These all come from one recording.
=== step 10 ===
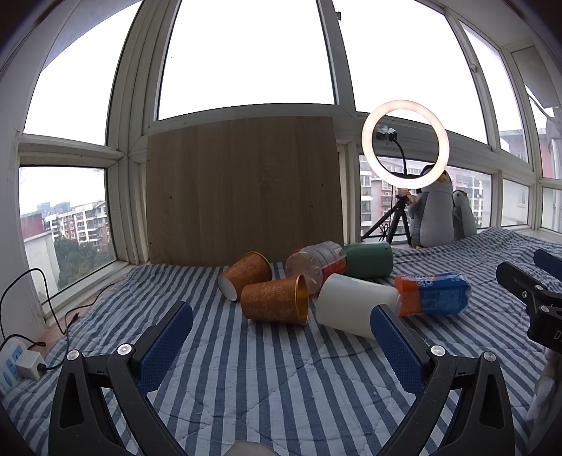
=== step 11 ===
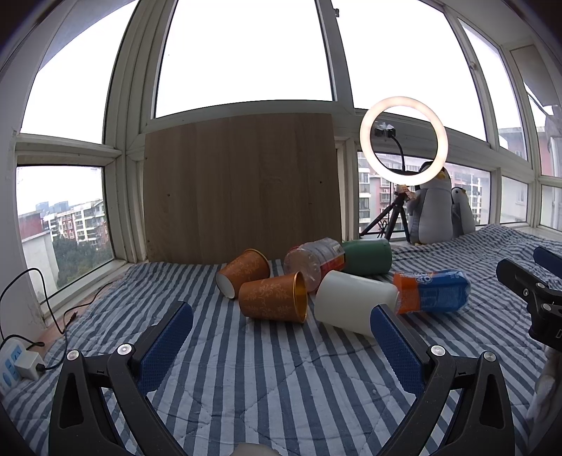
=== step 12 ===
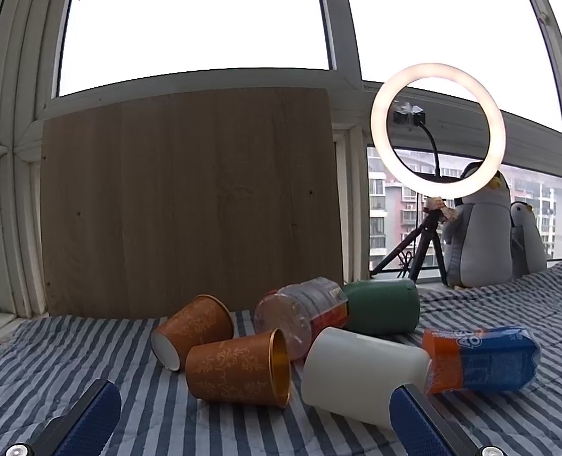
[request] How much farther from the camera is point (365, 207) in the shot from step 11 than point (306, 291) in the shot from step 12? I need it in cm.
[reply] 32.0 cm
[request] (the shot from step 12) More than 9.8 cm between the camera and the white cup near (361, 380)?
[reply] yes
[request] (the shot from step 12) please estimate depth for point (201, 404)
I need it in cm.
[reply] 27.0 cm
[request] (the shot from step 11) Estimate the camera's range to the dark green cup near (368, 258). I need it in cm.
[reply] 40.9 cm
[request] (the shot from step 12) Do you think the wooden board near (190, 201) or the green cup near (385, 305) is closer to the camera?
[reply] the green cup
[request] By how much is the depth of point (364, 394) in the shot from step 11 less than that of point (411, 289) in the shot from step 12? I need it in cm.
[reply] 25.6 cm
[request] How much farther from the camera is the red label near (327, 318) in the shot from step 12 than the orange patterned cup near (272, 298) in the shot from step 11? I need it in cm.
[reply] 8.3 cm
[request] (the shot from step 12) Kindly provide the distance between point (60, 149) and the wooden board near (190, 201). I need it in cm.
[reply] 28.6 cm
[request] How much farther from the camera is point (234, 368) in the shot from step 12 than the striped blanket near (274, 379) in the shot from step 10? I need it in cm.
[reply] 5.9 cm
